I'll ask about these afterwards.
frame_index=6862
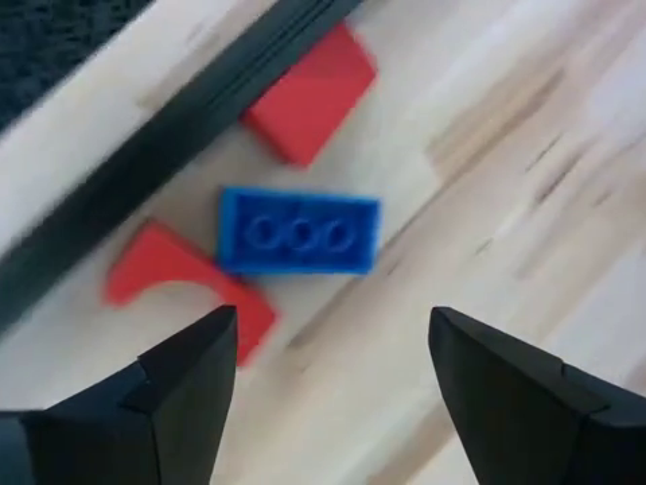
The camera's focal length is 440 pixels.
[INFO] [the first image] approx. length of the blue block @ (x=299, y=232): 68 mm
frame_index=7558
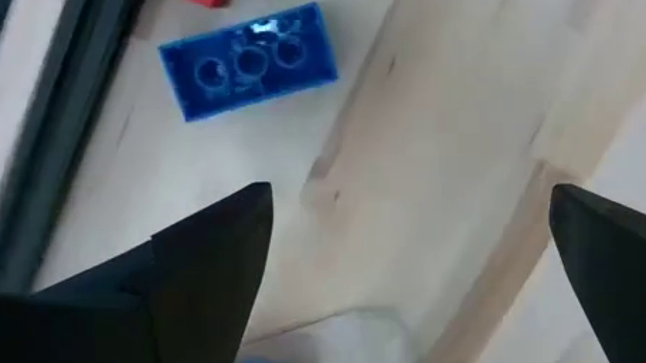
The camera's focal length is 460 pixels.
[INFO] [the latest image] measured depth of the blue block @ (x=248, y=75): 175 mm
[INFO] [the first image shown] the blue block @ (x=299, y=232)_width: 32 mm
